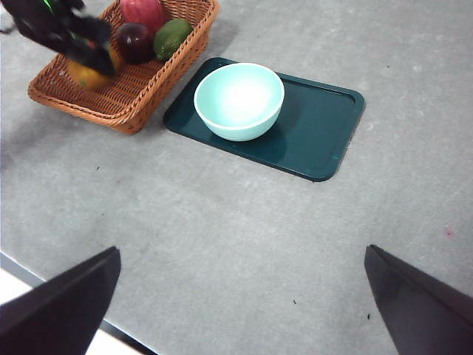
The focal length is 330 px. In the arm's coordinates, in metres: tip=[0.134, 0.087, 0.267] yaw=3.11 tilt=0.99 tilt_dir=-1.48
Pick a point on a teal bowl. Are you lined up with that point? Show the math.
Teal bowl: pixel (239, 99)
Spot straight below the gripper: (285, 353)
Gap right in the picture ≈ -0.044 m
Gap up in the picture ≈ 0.326 m
Picture right, in the arm's axes = (cos(yaw), sin(yaw)) = (cos(3.11), sin(3.11)) = (-1.000, 0.032)
Picture up, in the arm's axes = (-sin(yaw), cos(yaw)) = (-0.032, -1.000)
Move = gap right × picture right + gap up × picture up = -0.044 × (-1.000, 0.032) + 0.326 × (-0.032, -1.000) = (0.034, -0.327) m
New position = tip + move = (0.134, 0.087) + (0.034, -0.327) = (0.168, -0.240) m
Distance to move = √(0.034² + (-0.327)²) = 0.329 m
Lined up (within 0.02 m)? 0.329 ≥ 0.02, so no
